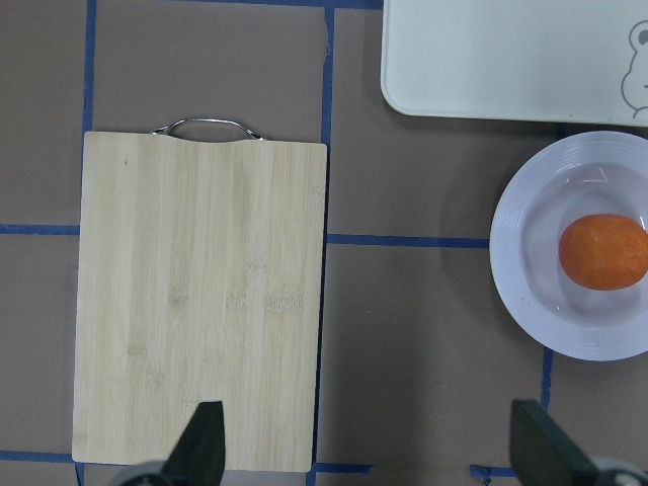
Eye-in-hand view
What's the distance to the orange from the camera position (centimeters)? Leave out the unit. 41.7
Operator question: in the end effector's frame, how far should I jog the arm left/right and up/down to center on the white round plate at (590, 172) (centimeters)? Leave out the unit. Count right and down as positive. [24.7, -9.6]
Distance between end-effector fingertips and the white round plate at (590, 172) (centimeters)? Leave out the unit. 40.8
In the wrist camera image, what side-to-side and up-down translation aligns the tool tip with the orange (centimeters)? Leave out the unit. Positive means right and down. [23.3, -2.7]
